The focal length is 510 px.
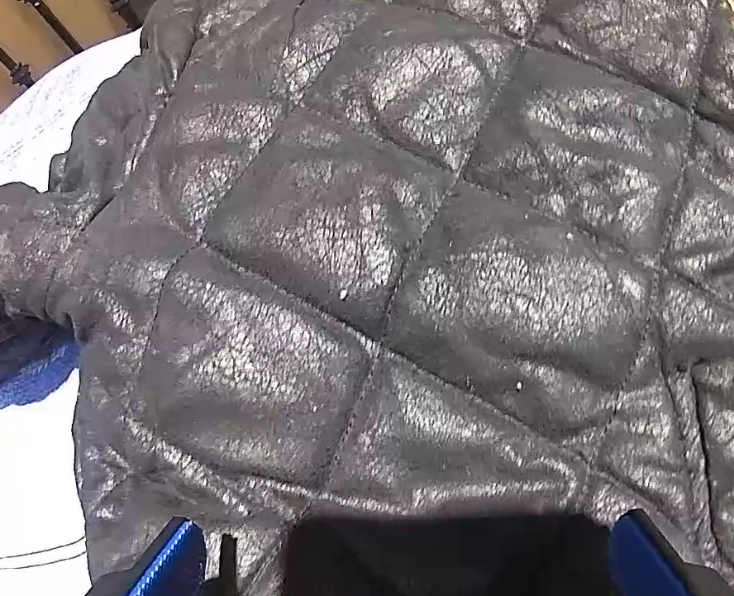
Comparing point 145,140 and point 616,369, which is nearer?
point 616,369

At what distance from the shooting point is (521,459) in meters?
0.148

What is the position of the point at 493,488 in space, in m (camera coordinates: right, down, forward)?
(0.039, 0.058, 0.146)

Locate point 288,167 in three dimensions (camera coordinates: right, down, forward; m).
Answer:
(-0.029, -0.049, 0.183)

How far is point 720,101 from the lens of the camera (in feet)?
0.513

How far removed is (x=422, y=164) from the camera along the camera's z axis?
17.7 centimetres

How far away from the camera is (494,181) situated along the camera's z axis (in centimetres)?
17.0

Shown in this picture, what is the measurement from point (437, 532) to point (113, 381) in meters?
0.128

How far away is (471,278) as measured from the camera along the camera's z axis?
15.9 centimetres

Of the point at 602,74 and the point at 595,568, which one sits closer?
the point at 595,568

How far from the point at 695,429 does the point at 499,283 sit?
8.3 cm

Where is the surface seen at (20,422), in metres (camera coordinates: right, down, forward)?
(-0.185, 0.057, 0.217)

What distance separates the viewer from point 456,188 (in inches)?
6.74

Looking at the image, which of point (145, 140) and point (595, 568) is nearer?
point (595, 568)

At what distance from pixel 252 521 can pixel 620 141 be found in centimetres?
18.6

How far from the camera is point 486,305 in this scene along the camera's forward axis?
156 millimetres

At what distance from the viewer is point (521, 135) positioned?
0.173m

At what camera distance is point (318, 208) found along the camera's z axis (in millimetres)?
174

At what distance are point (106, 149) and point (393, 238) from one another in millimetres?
146

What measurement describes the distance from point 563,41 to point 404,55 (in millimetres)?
67

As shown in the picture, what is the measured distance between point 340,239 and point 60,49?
0.867 meters
